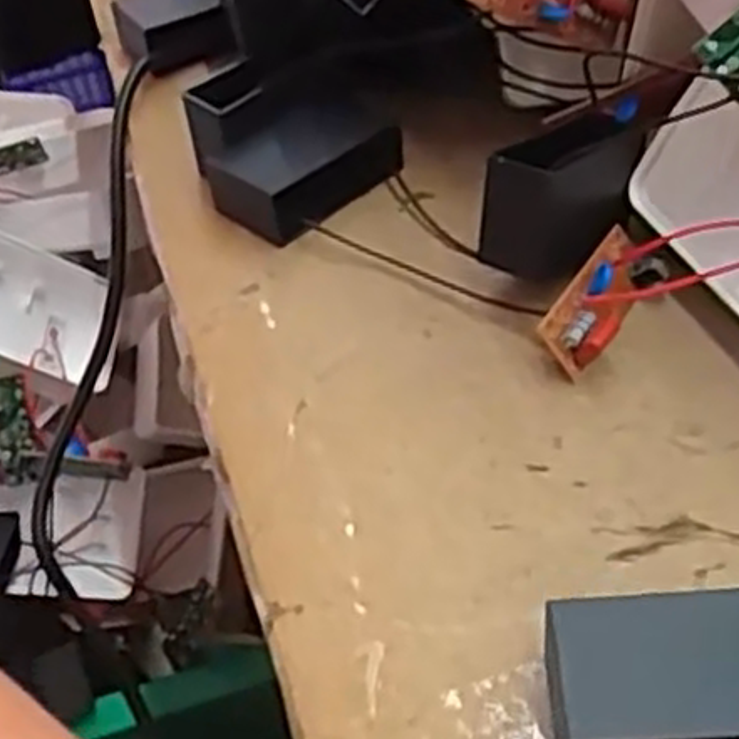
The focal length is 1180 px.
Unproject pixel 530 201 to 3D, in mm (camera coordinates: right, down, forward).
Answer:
(43, -45, 313)

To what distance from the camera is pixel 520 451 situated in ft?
0.857

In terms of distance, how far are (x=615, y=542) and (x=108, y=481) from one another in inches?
12.54

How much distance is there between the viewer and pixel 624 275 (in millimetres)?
285

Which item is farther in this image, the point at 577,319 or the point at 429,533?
the point at 577,319

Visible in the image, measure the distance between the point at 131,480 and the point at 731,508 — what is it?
325 millimetres

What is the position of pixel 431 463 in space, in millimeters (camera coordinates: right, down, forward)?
(14, 21, 263)

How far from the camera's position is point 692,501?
24.8 centimetres

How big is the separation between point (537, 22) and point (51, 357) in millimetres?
308

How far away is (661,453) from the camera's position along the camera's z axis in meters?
0.259

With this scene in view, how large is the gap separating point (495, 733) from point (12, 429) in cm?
33.0

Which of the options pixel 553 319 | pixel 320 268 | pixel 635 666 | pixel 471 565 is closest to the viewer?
pixel 635 666

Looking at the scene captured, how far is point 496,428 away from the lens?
0.879ft

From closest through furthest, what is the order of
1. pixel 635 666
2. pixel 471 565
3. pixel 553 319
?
pixel 635 666
pixel 471 565
pixel 553 319

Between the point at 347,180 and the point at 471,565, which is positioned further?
the point at 347,180

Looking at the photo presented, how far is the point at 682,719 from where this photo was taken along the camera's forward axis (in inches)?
7.65

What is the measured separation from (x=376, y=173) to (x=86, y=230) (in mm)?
232

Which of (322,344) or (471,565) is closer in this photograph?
(471,565)

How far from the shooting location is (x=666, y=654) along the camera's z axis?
204 millimetres

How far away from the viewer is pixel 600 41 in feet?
1.012

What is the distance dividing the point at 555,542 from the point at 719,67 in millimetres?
105

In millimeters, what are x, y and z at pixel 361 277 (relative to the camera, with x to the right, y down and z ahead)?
(-2, -24, 310)

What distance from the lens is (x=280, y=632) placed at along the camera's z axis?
238mm
